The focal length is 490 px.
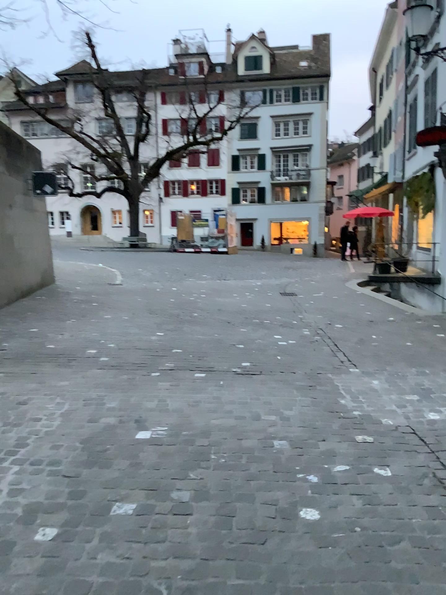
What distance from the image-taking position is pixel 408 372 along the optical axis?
4.71 meters

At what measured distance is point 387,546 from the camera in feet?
6.92

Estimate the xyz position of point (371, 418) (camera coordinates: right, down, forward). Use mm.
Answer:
(1088, 926, 3578)

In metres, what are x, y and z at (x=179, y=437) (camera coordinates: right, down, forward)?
(-0.28, 0.95, 3.19)

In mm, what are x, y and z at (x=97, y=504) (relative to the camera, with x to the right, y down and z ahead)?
(-600, 1028, 2373)

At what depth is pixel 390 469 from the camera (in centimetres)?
281

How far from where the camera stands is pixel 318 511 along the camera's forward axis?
2.37 meters

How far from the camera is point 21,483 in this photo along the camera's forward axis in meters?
2.56

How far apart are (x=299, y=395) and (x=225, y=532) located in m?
1.99

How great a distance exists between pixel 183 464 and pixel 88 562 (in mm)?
904

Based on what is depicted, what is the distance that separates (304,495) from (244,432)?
825mm

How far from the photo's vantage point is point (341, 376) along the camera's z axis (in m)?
4.59

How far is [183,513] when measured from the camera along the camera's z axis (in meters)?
2.31

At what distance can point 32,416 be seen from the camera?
11.5 ft

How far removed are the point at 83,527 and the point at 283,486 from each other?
3.37 ft

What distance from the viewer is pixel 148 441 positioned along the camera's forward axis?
3.11 metres
